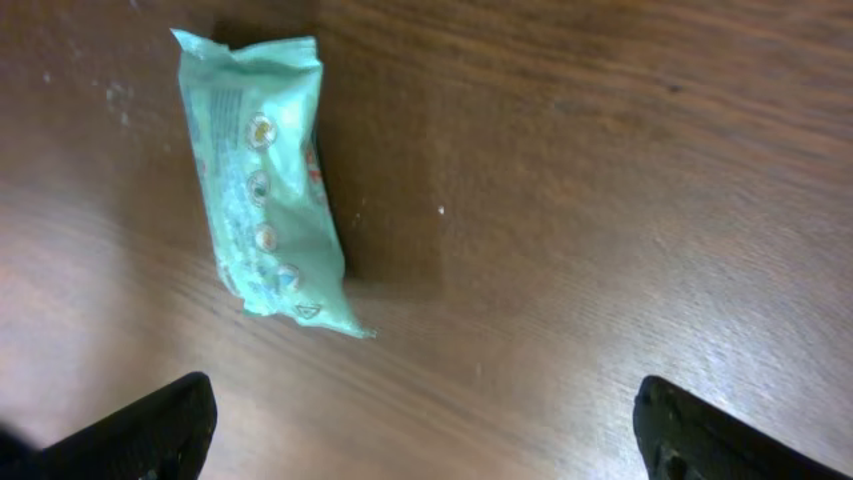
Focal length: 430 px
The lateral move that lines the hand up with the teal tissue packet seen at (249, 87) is 0.063 meters to the left.
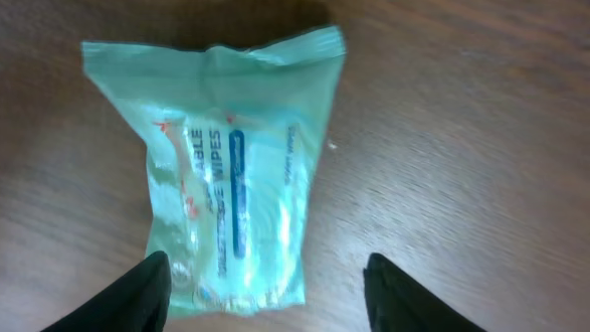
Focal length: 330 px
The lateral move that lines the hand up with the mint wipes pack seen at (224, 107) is 0.013 meters to the left.
